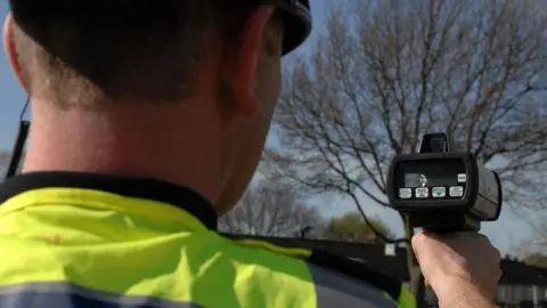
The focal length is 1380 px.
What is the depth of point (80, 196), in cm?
101.6
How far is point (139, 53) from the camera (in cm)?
103.8
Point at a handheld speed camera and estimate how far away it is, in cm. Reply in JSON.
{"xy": [443, 187], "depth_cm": 145.8}
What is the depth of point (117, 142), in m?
1.037
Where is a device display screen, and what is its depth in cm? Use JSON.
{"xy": [431, 178], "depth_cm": 146.6}
